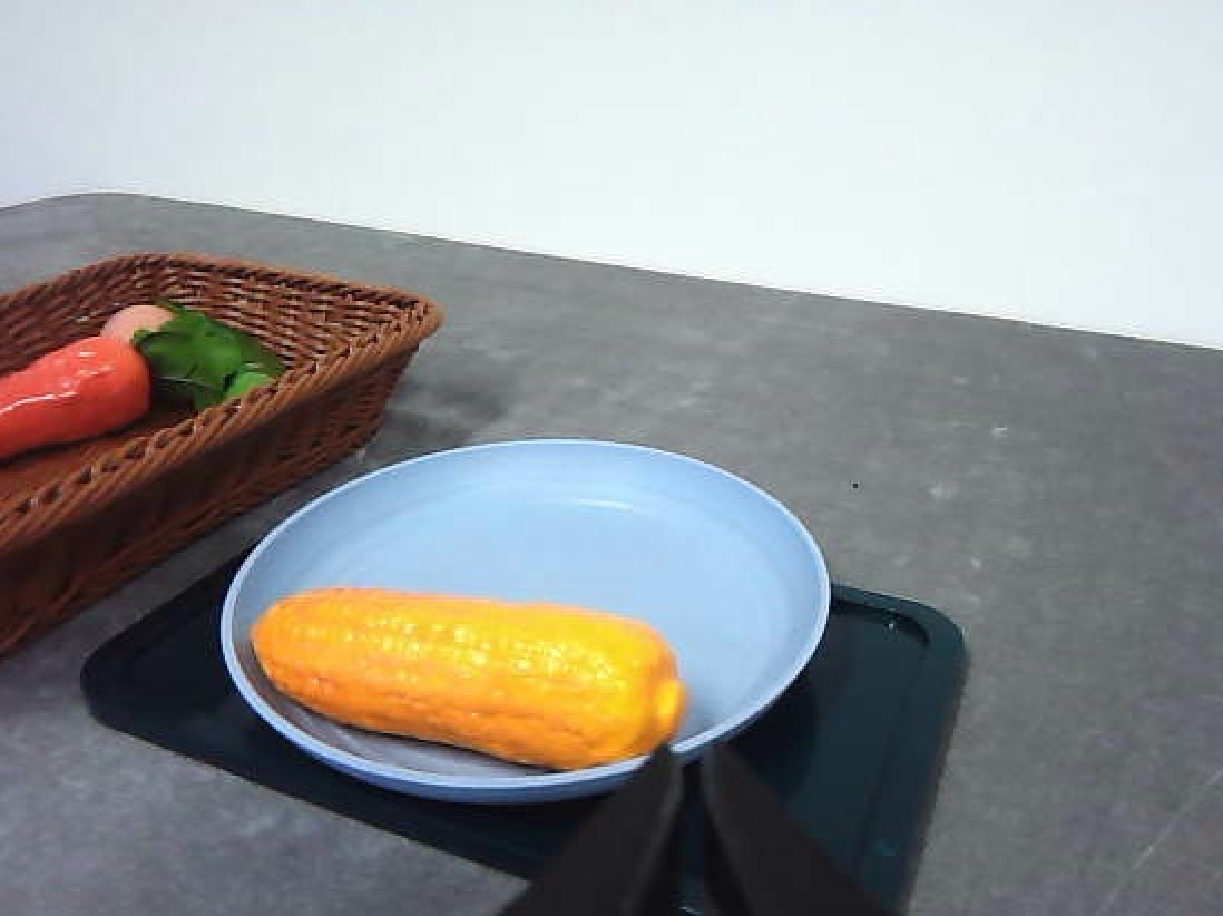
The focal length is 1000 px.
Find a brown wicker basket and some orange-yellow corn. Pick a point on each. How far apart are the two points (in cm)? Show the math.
Brown wicker basket: pixel (159, 455), depth ≈ 34.4 cm
Orange-yellow corn: pixel (473, 671), depth ≈ 27.7 cm
Offset in the image plane ≈ 13.7 cm
Depth offset = 34.4 − 27.7 = 6.7 cm
Distance = √(offset in the image plane² + depth offset²) = √(13.7² + 6.7²) = 15.3 cm
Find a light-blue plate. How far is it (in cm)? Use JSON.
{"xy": [602, 538], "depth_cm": 40.6}
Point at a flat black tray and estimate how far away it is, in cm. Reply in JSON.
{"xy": [889, 667], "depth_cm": 35.1}
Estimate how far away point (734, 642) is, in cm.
34.7
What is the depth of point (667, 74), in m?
0.700
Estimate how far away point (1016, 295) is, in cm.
68.7
